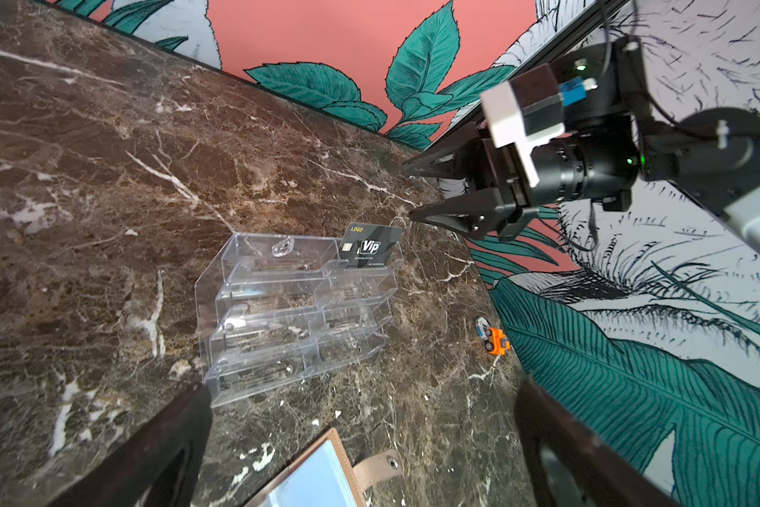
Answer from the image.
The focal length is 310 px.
The gripper's remaining advance to be level with the black Vip credit card is 0.232 meters.
To line up with the black Vip credit card, the gripper must shift right.
